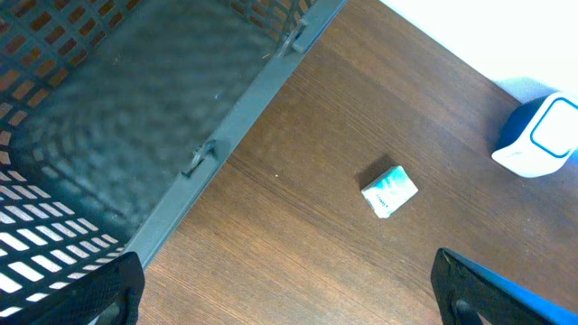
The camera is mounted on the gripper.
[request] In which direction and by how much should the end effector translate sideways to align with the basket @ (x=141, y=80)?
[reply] 21.7cm left, more or less.
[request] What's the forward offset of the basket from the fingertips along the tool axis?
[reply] The basket is 36.1cm ahead.
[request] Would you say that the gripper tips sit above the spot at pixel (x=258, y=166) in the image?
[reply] No.
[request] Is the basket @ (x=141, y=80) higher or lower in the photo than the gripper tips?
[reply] In the photo, the basket @ (x=141, y=80) appears higher than the gripper tips.
